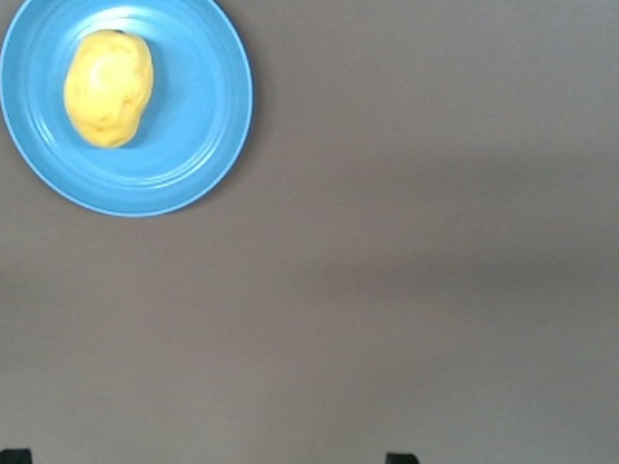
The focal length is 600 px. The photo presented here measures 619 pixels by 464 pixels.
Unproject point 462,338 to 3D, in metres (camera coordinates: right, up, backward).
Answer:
(0.147, -0.104, -0.592)

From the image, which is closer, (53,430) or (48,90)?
(48,90)

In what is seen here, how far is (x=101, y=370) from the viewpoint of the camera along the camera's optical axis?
1.856 ft

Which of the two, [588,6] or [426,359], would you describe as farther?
[426,359]

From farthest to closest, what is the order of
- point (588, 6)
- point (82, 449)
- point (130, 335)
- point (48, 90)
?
point (82, 449) > point (130, 335) > point (588, 6) > point (48, 90)

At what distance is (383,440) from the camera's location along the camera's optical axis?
24.54 inches

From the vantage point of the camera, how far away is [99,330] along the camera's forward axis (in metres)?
0.552

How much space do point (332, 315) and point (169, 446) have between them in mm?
222

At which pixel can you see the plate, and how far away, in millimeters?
[206,121], 494 millimeters

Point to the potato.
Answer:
(110, 90)

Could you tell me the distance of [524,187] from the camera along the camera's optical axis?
54.8cm

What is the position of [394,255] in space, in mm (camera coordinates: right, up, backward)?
(77, -22, -557)

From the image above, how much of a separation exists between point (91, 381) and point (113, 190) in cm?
20.2

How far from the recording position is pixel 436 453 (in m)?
0.635

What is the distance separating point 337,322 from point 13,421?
1.126 feet

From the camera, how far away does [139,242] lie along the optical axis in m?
0.528

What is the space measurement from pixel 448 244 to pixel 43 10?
0.395m

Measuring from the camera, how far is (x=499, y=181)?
54.3 cm

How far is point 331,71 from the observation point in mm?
497
